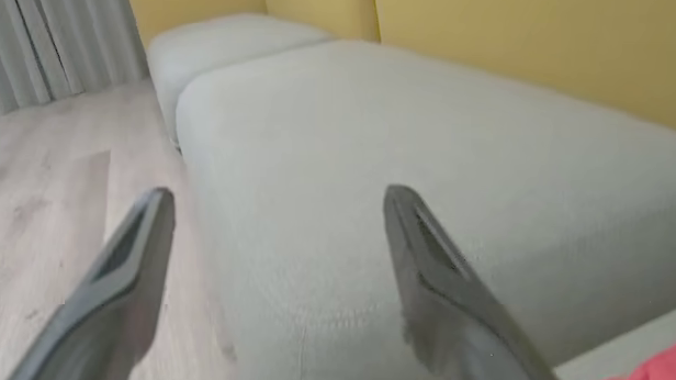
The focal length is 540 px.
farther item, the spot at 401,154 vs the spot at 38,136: the spot at 38,136
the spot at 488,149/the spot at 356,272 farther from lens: the spot at 488,149
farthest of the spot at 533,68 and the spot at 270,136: the spot at 533,68
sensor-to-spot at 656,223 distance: 54.1 cm
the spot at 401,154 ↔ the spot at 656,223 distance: 26.7 cm
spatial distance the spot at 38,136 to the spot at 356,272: 233.7 cm
